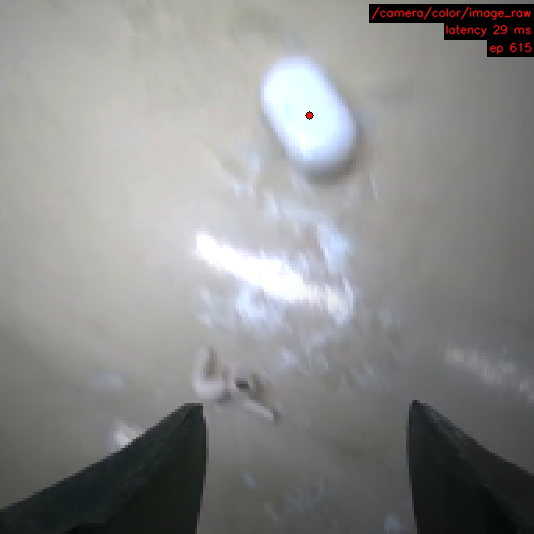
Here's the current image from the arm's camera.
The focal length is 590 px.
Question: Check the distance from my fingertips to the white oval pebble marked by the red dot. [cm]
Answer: 20.8

